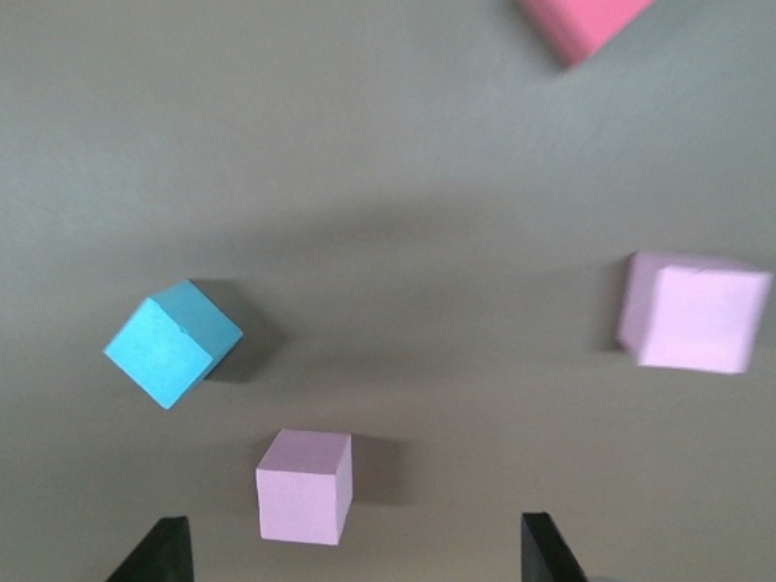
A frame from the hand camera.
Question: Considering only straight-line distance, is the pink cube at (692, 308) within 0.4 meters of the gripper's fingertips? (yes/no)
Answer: yes

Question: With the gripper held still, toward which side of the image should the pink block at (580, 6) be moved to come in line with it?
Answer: left

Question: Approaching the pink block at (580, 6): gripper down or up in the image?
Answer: up

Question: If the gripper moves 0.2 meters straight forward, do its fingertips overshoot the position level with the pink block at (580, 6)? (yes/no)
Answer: yes

